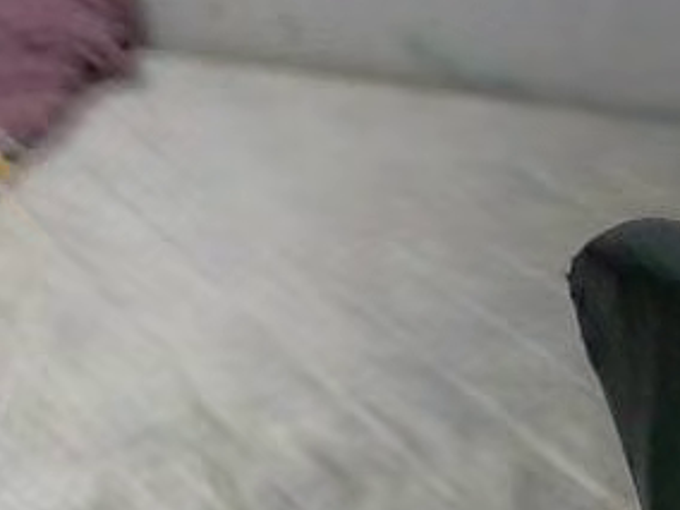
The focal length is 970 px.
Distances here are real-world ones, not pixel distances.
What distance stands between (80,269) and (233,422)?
24.8 cm

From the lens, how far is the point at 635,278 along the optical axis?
98 mm

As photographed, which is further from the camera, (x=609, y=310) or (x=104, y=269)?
(x=104, y=269)

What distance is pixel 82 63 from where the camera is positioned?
4.039 ft

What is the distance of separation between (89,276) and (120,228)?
92 mm

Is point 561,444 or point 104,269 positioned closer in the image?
point 561,444

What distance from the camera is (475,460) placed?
0.72m

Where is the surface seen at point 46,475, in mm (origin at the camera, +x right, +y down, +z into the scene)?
(-199, 150, 649)

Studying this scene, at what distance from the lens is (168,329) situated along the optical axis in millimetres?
810

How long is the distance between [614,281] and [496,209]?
3.196 ft

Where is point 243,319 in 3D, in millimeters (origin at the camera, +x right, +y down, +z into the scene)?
(-85, 55, 837)

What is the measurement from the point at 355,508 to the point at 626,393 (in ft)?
1.91

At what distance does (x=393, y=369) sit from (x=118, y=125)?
1.784 feet

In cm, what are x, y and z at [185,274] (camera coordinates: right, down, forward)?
(-14.3, 1.7, 88.6)

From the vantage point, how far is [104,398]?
725 millimetres

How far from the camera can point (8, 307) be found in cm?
81.1

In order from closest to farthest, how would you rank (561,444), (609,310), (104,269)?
(609,310)
(561,444)
(104,269)

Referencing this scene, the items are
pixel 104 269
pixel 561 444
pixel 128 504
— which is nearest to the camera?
pixel 128 504

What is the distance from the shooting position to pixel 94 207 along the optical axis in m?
0.98

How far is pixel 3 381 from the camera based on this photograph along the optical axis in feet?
2.38

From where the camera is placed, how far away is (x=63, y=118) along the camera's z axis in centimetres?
115.4

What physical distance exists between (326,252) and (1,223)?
0.32 metres
